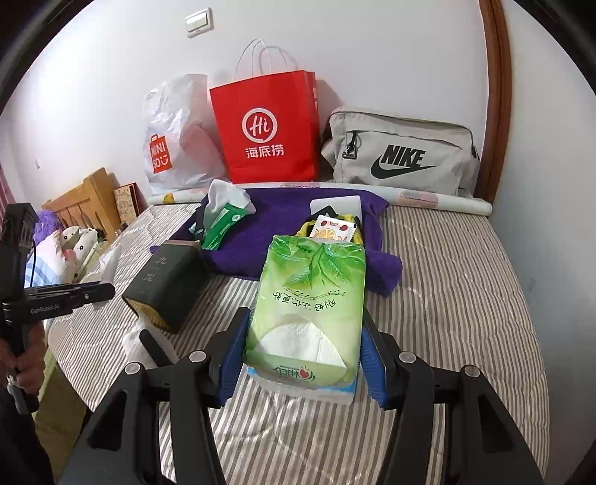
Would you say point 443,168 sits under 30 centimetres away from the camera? No.
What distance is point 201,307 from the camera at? Depth: 29.1 centimetres.
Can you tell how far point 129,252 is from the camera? Roughly 41.1 centimetres.
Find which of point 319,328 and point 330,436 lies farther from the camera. It's point 330,436.
